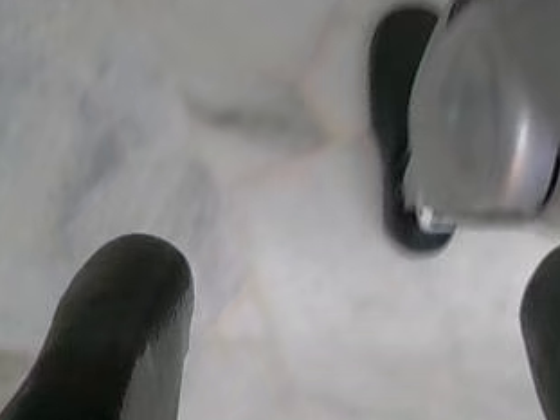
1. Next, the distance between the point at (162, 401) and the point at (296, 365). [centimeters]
53.3
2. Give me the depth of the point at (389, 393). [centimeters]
60.7
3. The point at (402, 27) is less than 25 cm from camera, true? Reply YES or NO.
NO.
